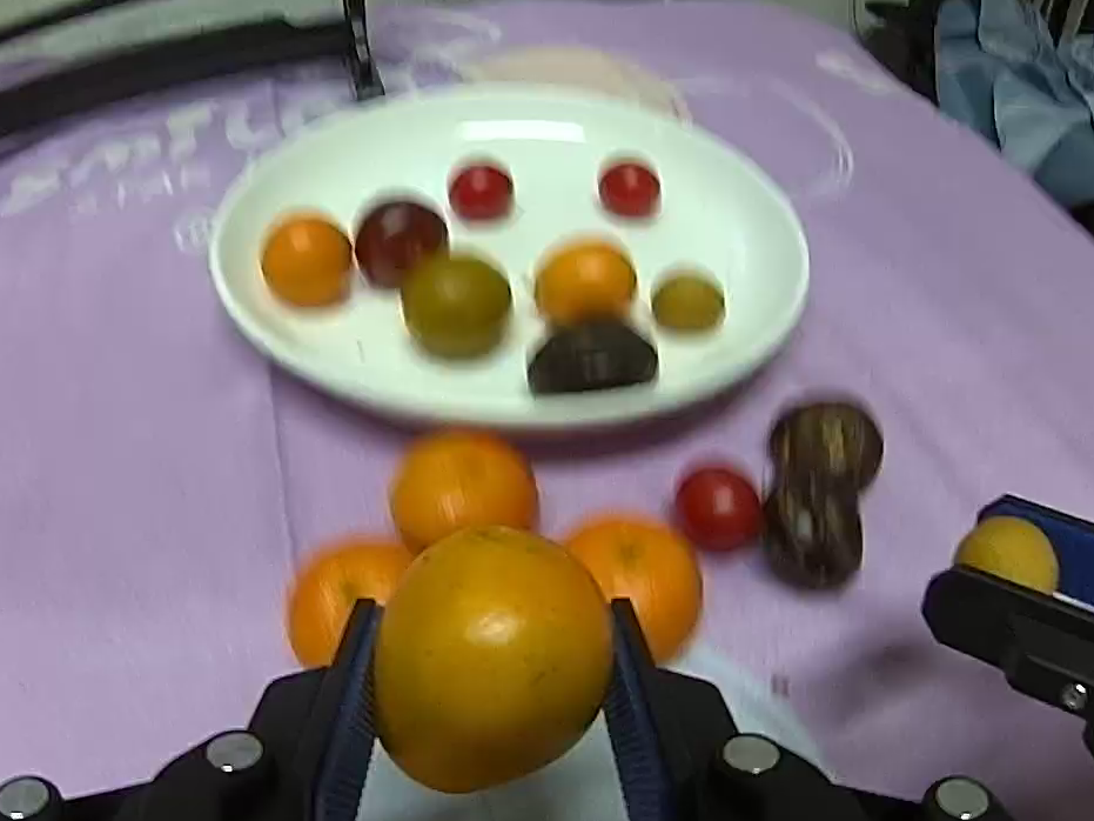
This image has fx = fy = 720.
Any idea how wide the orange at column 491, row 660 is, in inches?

That'd be about 1.4 in.

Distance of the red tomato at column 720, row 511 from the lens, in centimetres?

20.9 cm, roughly.

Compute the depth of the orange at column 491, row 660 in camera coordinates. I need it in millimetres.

That's 92 mm.

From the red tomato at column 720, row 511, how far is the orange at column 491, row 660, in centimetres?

I'd say 13.6 cm.

